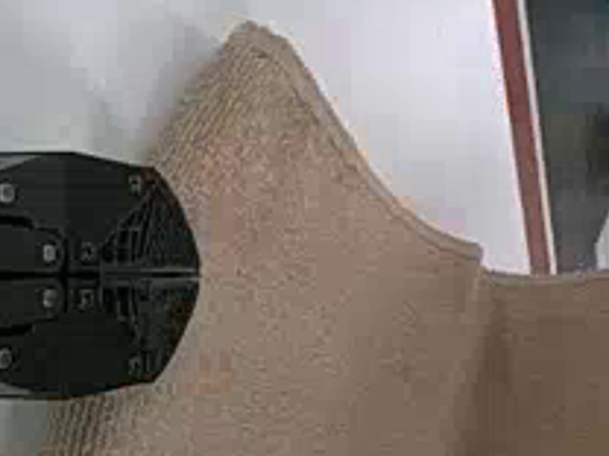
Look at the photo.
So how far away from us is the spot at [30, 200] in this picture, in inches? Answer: 6.2 inches
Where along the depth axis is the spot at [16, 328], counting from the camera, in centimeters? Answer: 15.5 centimeters
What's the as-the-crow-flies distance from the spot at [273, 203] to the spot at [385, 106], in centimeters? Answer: 11.7 centimeters
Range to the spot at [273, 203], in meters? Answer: 0.246 meters
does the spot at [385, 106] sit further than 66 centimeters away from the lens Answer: no
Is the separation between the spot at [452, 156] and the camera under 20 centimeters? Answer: no
